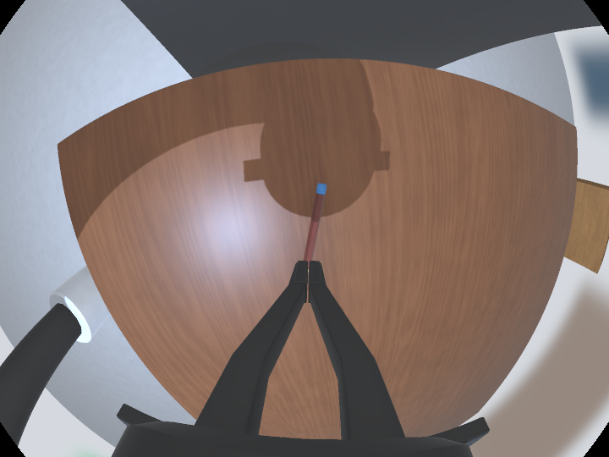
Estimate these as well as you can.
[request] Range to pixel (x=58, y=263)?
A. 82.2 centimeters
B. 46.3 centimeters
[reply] A.
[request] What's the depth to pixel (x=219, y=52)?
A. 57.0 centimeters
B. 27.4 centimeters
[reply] A.
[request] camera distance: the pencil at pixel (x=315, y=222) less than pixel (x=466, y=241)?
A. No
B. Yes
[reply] B.
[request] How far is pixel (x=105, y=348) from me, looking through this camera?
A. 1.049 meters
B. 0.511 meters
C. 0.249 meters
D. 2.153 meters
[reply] A.
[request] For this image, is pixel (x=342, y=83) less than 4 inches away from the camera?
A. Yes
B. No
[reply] B.
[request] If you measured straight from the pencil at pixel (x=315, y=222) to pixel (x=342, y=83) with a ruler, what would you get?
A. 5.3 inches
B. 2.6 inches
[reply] A.
